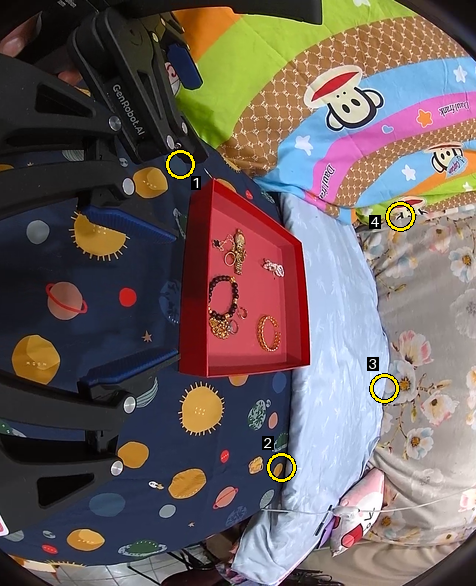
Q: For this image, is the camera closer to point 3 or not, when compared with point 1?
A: No
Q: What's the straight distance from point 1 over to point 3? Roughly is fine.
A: 1177 millimetres
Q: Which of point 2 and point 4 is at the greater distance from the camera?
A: Point 4
